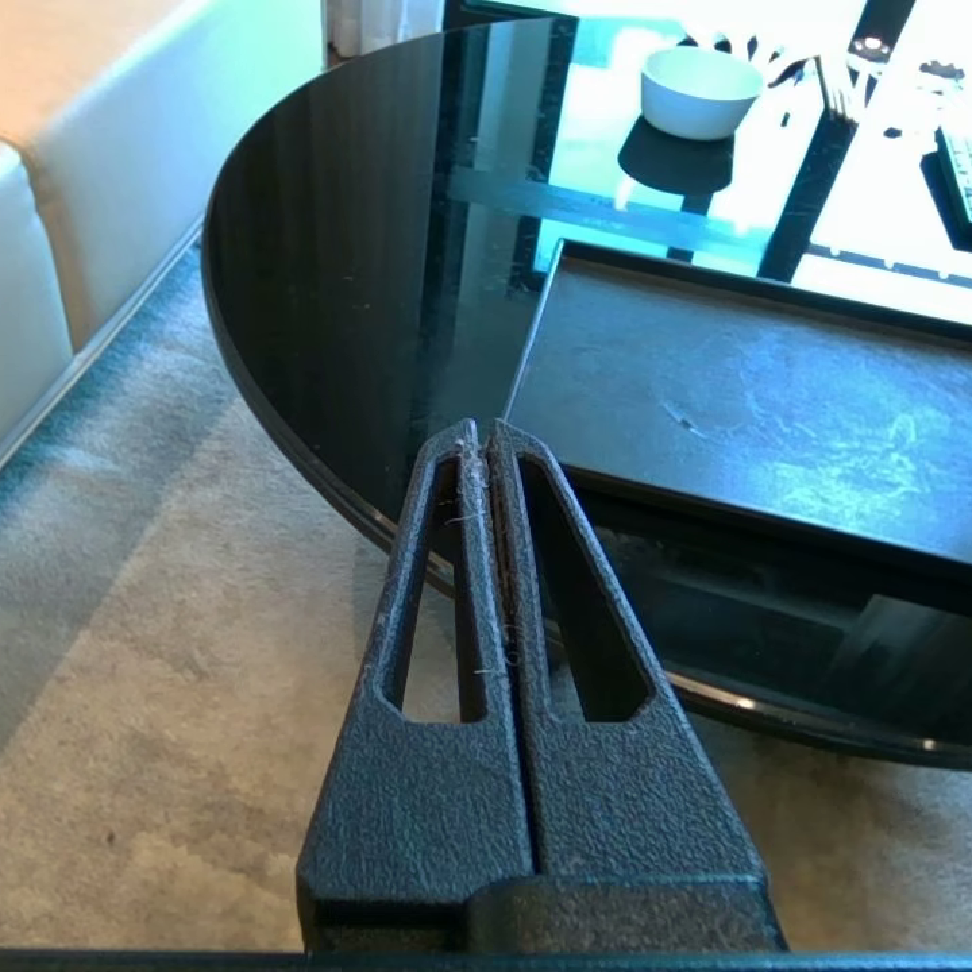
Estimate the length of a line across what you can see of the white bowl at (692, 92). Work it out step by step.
Physical span ≈ 10.3 cm
Edges: (642, 84), (752, 103)
Apparent span = √((752 − 642)² + (103 − 84)²) = 112 px
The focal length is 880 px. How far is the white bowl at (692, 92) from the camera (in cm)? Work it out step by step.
Depth = focal length × physical span / apparent span = 880 × 10.3 / 112 = 80.9 cm
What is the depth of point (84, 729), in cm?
86.3
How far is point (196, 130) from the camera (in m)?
1.139
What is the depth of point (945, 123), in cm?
89.2
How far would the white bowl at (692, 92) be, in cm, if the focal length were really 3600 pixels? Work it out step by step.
Depth = focal length × physical span / apparent span = 3600 × 10.3 / 112 = 331.1 cm
